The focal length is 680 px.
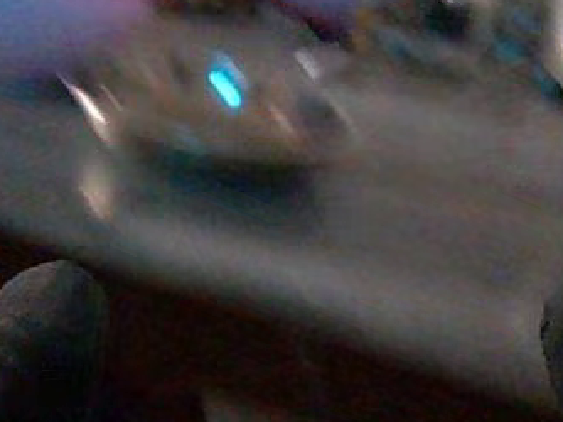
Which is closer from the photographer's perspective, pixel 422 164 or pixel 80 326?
pixel 80 326

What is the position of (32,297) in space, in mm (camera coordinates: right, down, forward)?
(-31, 11, 83)

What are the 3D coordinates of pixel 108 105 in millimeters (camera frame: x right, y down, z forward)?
(-80, -49, 321)

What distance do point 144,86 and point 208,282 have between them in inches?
5.40

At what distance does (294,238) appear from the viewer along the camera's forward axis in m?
0.273

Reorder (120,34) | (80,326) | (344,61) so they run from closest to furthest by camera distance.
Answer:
(80,326) → (120,34) → (344,61)

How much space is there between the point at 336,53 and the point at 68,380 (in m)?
0.613

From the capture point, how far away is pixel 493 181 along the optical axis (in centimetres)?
38.4

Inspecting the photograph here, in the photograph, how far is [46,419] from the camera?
0.075 m

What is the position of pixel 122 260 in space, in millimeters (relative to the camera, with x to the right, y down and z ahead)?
(-59, 19, 251)

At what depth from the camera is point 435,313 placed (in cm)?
24.1

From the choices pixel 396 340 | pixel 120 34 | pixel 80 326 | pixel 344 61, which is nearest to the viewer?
pixel 80 326

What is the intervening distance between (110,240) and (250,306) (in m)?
0.060

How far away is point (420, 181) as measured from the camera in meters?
0.361

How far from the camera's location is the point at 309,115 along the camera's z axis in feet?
1.176

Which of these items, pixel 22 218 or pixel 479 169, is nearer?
pixel 22 218

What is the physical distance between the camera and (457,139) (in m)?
0.453

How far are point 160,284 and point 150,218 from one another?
0.031 metres

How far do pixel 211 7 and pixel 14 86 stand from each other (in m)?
0.351

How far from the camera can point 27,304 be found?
0.266 ft

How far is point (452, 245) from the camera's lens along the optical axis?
0.292 metres

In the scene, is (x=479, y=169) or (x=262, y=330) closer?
(x=262, y=330)

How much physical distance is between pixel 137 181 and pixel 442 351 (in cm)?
14.5
